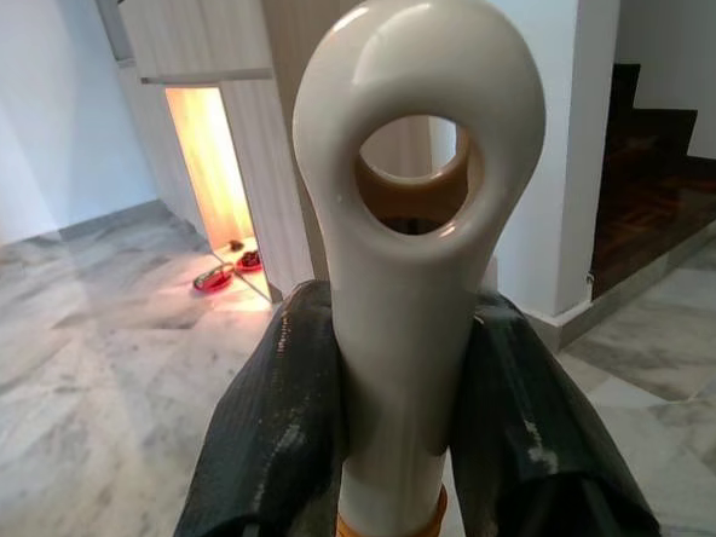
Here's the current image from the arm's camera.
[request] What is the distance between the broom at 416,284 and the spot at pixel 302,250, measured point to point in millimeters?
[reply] About 1252 millimeters apart.
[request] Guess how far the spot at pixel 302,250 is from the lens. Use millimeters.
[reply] Close to 1303 millimeters.
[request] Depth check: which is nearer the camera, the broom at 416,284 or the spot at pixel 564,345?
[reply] The broom at 416,284 is closer.
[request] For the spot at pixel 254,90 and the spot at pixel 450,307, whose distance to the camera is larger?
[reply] I think the spot at pixel 254,90.
